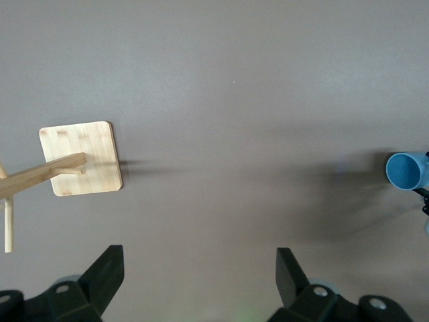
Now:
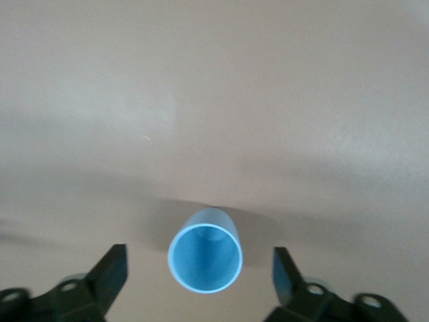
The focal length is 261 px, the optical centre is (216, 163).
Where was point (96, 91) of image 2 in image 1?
[194, 58]
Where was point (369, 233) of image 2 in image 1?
[387, 114]
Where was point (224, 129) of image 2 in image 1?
[284, 65]
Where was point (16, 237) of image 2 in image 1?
[157, 169]
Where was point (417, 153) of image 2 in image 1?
[412, 53]
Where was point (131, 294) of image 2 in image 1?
[241, 190]
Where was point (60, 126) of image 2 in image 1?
[174, 87]
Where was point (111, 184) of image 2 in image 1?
[215, 119]
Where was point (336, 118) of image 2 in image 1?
[356, 42]
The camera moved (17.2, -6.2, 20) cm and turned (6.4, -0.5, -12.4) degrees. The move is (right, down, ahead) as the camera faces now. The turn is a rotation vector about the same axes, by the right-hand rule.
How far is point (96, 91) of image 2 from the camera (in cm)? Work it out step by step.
Match in image 1: (194, 58)
Lens distortion: small
Corrected for the turn = (194, 58) rotated by (-6.4, 0.5, 12.4) degrees = (216, 88)
Shift in x = 216 − 96 = 120 px
Pixels from centre = 216 − 216 = 0 px
Depth = (focal length × move right − pixels from centre × move ahead) ÷ shift = (261 × 17.2 − 0 × 20) ÷ 120 = (4489.2 − 0) ÷ 120 = 4489.2 ÷ 120 = 37.4 cm
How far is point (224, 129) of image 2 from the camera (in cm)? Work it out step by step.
Match in image 1: (284, 65)
Lens distortion: small
Corrected for the turn = (284, 65) rotated by (-6.4, 0.5, 12.4) degrees = (300, 113)
Shift in x = 300 − 224 = 76 px
Pixels from centre = 300 − 216 = 84 px
Depth = (focal length × move right − pixels from centre × move ahead) ÷ shift = (261 × 17.2 − 84 × 20) ÷ 76 = (4489.2 − 1680) ÷ 76 = 2809.2 ÷ 76 = 37.0 cm
